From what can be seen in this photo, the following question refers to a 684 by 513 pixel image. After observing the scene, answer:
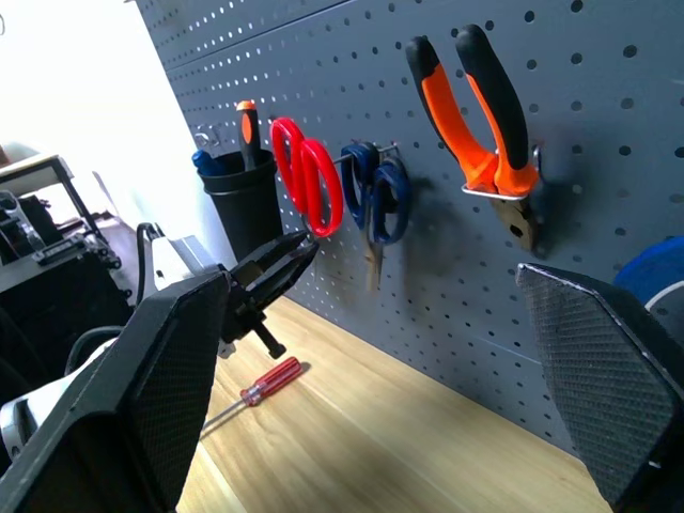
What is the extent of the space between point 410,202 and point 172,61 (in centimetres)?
46.3

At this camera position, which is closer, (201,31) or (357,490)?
(357,490)

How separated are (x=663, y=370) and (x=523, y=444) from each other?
39.4cm

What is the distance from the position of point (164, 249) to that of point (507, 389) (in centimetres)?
33.7

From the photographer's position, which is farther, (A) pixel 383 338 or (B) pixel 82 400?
(A) pixel 383 338

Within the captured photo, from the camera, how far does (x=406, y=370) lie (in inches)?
20.57

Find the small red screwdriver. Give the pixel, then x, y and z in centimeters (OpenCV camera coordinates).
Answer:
[262, 386], at (-9.4, 17.1, 54.4)

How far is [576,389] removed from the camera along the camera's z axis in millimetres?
81

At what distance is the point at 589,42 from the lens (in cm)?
21.2

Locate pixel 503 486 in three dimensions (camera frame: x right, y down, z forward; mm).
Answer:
(150, 206, 366)

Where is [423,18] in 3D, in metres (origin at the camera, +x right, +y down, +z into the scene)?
(0.060, -0.158, 0.277)

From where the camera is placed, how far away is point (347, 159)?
338mm

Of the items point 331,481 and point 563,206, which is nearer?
point 563,206

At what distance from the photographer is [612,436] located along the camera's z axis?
0.070 m

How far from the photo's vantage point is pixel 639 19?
194 millimetres

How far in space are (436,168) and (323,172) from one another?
91mm

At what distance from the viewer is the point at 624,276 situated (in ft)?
0.732

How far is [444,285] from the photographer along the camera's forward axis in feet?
1.307
